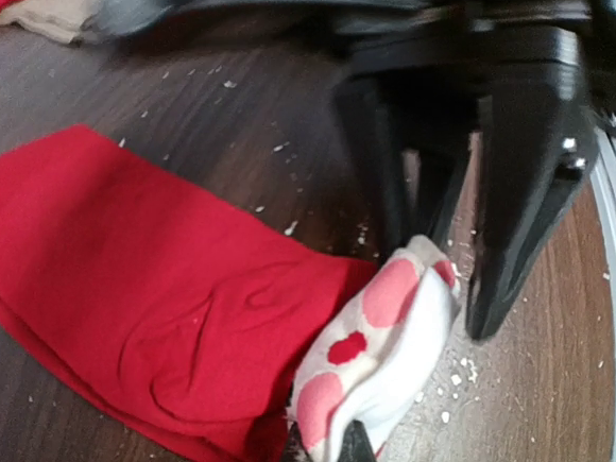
> Is the red sock at (172, 309) positioned less than 140 mm from the arm's fingertips? Answer in JSON.
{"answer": true}
